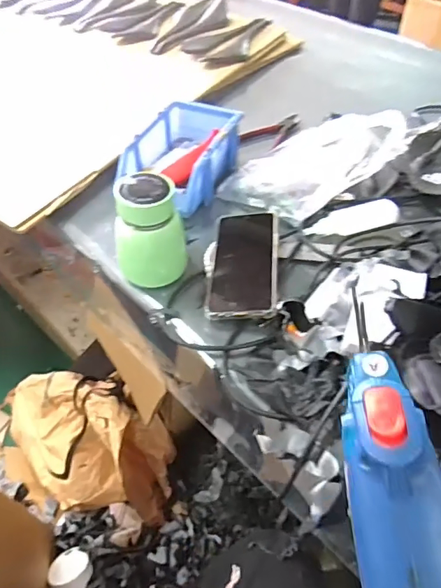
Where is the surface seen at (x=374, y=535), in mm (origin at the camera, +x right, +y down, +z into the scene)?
(61, 96, 193)

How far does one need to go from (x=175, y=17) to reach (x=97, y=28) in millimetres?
174

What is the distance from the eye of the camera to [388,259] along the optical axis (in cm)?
57.0

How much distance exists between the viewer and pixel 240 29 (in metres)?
0.98

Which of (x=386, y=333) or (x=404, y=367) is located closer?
(x=404, y=367)

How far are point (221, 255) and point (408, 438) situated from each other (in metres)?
0.41

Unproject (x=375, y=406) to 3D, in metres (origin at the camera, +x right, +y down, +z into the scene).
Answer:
(0.062, 0.046, 0.196)

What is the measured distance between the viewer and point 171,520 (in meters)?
1.06

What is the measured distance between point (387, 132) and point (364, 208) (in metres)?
0.10

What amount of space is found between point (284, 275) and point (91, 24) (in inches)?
32.37

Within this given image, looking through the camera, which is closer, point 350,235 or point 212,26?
point 350,235

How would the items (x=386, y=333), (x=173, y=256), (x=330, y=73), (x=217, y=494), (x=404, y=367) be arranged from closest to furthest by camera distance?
(x=404, y=367) → (x=386, y=333) → (x=173, y=256) → (x=330, y=73) → (x=217, y=494)

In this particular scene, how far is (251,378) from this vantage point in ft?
1.59

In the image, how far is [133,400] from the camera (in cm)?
96.9

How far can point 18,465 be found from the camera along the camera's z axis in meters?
1.27

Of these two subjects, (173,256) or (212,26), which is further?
(212,26)

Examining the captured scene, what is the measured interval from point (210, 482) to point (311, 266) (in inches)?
25.87

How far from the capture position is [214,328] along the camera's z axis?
0.54 m

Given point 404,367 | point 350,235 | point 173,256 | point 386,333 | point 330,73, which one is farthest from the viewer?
point 330,73

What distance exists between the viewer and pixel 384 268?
545mm

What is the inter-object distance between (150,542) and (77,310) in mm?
669

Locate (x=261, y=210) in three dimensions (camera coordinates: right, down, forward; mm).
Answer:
(53, -112, 644)

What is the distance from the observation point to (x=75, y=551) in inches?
41.49
